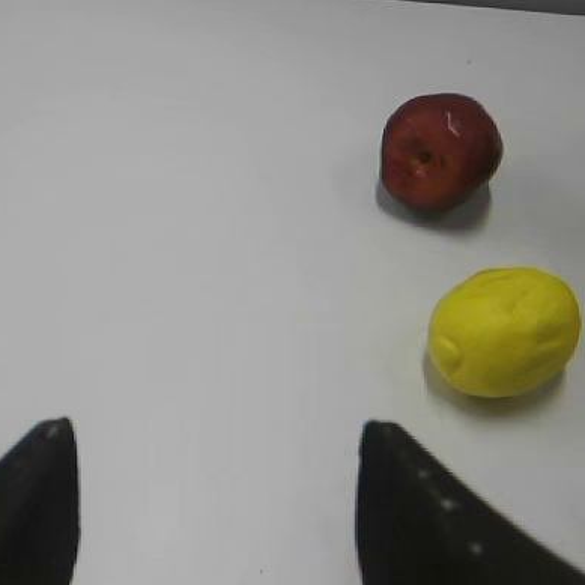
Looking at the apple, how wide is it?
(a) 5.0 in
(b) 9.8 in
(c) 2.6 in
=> c
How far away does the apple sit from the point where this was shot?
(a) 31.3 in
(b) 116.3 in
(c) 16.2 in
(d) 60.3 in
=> c
